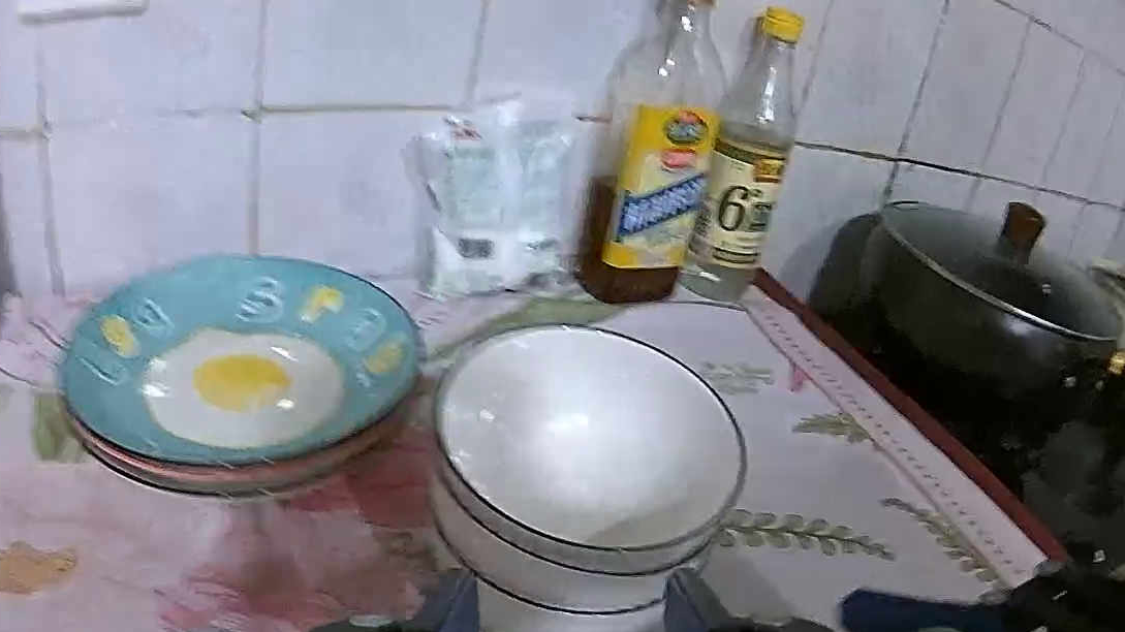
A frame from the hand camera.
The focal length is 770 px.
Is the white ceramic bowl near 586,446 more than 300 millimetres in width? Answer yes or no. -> no
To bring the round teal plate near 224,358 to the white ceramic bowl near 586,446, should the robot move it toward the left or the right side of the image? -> right
